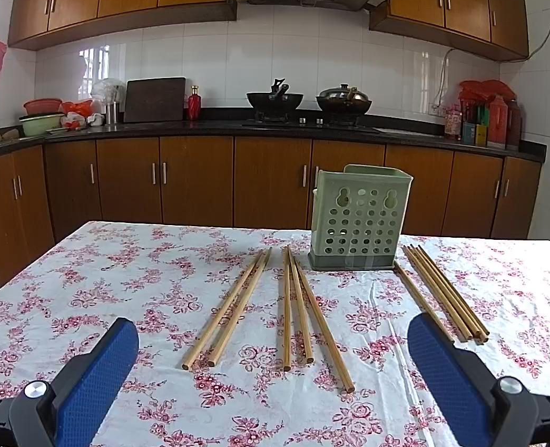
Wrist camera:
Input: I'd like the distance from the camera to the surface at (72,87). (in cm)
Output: By my estimate, the surface at (72,87) is 189.4cm from the camera.
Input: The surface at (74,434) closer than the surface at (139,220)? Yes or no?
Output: Yes.
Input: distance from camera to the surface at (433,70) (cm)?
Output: Along the camera's viewing axis, the surface at (433,70) is 189.8cm out.
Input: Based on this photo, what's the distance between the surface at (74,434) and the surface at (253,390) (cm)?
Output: The direct distance between the surface at (74,434) and the surface at (253,390) works out to 20.0cm.
